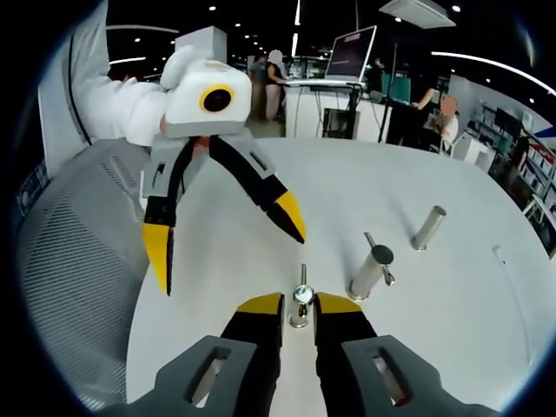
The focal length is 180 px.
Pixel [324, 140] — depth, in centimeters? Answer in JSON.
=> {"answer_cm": 48.0}
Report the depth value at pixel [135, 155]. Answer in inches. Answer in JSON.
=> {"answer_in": 7.9}
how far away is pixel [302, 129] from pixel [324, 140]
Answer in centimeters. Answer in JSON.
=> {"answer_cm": 158.9}
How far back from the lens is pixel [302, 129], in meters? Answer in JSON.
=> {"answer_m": 1.893}
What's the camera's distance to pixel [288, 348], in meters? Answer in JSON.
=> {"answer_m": 0.125}
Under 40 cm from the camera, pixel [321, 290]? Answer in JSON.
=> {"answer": true}
